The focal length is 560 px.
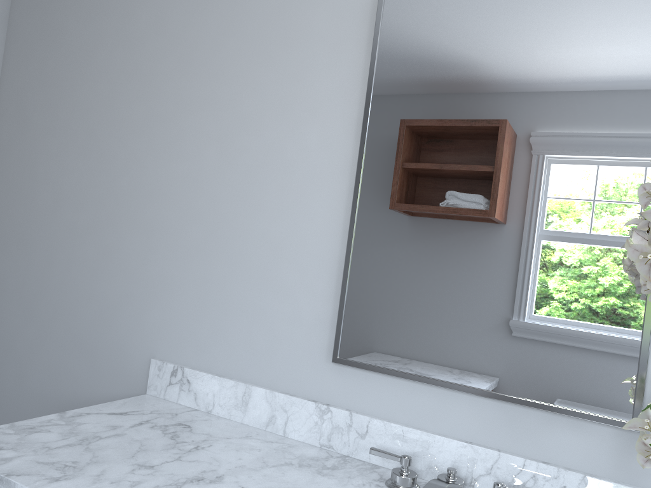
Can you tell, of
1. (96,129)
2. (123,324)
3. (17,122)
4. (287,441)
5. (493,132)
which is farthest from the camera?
(17,122)

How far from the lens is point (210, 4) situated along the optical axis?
5.78 feet

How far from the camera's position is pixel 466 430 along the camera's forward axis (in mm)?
1304

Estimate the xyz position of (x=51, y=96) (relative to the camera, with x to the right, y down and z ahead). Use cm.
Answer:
(-101, -55, 208)

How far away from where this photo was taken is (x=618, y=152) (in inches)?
46.5

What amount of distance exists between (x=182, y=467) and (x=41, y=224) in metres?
1.24

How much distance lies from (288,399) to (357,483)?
325mm

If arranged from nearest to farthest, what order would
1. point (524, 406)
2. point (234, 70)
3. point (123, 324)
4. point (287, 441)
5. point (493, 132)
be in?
point (524, 406)
point (493, 132)
point (287, 441)
point (234, 70)
point (123, 324)

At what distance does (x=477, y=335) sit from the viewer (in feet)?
4.21

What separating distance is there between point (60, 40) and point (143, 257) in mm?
926

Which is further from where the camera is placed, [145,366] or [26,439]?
[145,366]

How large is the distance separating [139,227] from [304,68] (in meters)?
0.74

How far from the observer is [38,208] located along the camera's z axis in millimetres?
2062

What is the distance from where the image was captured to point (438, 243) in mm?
1342

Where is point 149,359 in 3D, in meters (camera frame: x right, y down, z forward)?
(-0.55, 0.36, 1.76)

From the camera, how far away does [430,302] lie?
4.40ft

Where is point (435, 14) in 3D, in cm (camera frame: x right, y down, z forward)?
(27, -57, 139)

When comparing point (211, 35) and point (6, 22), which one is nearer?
point (211, 35)

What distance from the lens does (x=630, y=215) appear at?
1162mm

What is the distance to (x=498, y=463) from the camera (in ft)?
4.10

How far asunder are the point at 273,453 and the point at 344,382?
0.81ft

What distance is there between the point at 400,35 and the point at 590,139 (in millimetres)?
535
